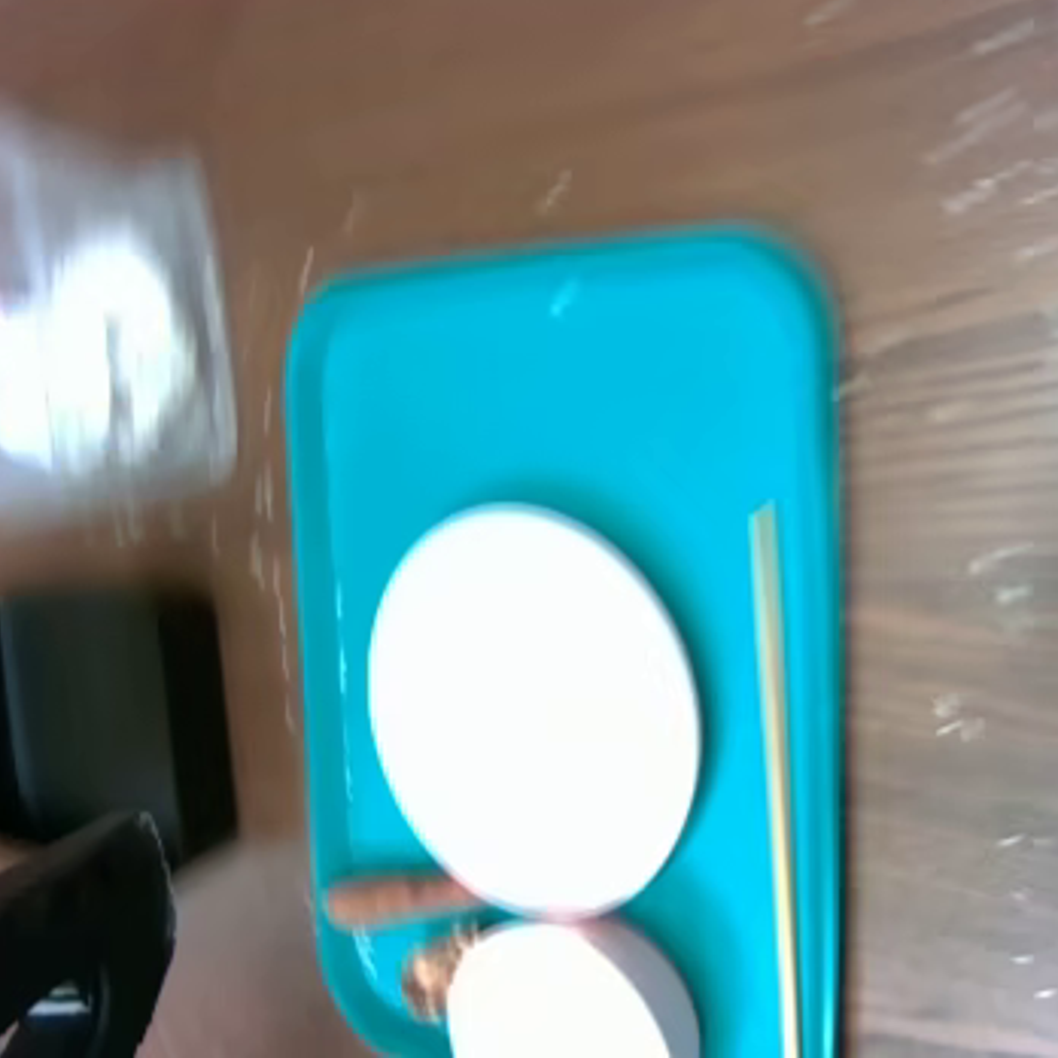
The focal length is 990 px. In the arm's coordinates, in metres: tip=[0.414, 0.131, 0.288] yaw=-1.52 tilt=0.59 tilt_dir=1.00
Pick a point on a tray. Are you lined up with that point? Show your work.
Tray: at (588, 378)
Where the gripper would land: (1035, 536)
Error right in the picture ≈ -0.191 m
Error up in the picture ≈ 0.059 m
Picture right, in the arm's axes = (cos(yaw), sin(yaw)) = (cos(-1.52), sin(-1.52)) = (0.051, -0.999)
Picture up, in the arm's axes = (-sin(yaw), cos(yaw)) = (0.999, 0.051)
Move = error right · picture right + error up · picture up = -0.191 · (0.051, -0.999) + 0.059 · (0.999, 0.051) = (0.049, 0.194) m
Goal = tip + move = (0.414, 0.131) + (0.049, 0.194) = (0.463, 0.325) m
Distance to move = √(0.049² + 0.194²) = 0.200 m
Lined up (within 0.02 m)? 0.200 ≥ 0.02, so no
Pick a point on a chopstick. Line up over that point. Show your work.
Chopstick: at (770, 618)
Where the gripper would land: (1035, 536)
Error right in the picture ≈ -0.100 m
Error up in the picture ≈ -0.040 m
Picture right, in the arm's axes = (cos(yaw), sin(yaw)) = (cos(-1.52), sin(-1.52)) = (0.051, -0.999)
Picture up, in the arm's axes = (-sin(yaw), cos(yaw)) = (0.999, 0.051)
Move = error right · picture right + error up · picture up = -0.100 · (0.051, -0.999) + (-0.040) · (0.999, 0.051) = (-0.045, 0.098) m
Goal = tip + move = (0.414, 0.131) + (-0.045, 0.098) = (0.369, 0.229) m
Distance to move = √((-0.045)² + 0.098²) = 0.108 m
Already lined up (within 0.02 m)? 0.108 ≥ 0.02, so no
